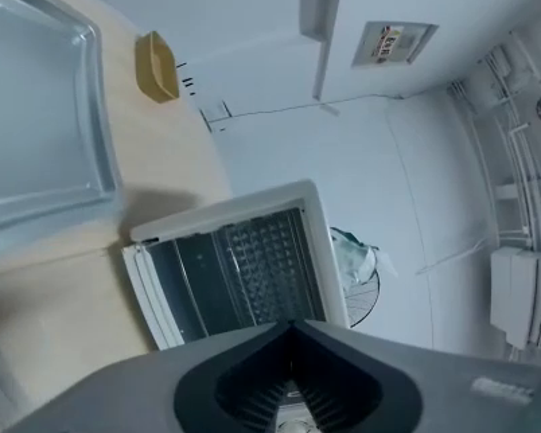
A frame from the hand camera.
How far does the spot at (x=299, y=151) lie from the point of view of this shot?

about 1.75 m

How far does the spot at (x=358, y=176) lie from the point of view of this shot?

about 1.70 m

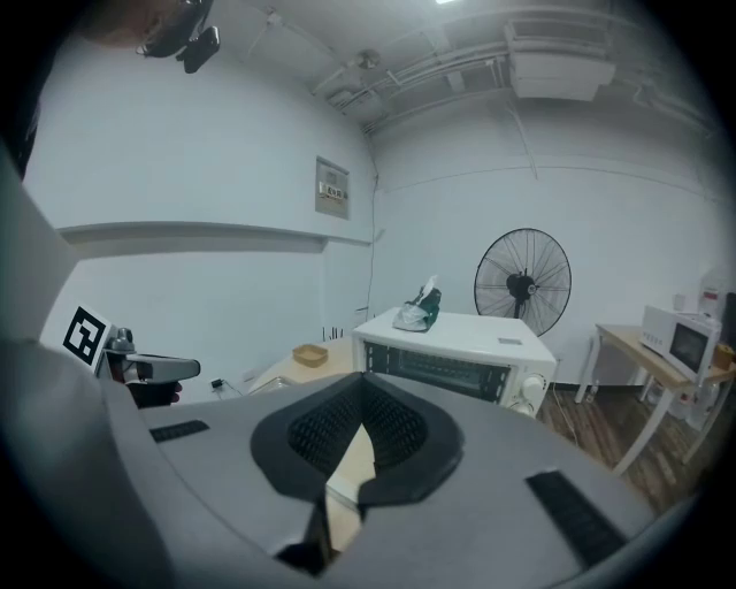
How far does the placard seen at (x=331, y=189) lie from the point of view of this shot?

about 1.56 m

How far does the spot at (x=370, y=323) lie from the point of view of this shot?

about 0.44 m

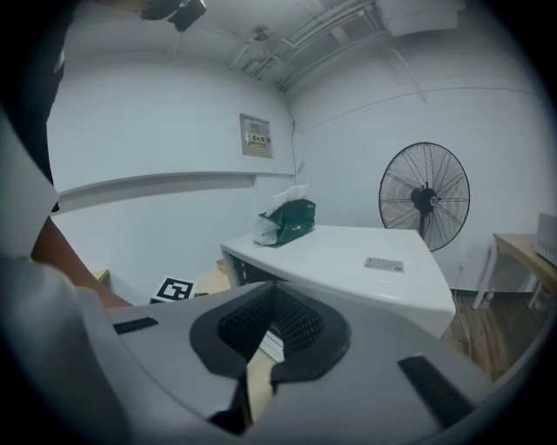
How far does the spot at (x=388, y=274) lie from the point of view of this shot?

about 0.12 m

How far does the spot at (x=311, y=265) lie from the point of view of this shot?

about 0.17 m

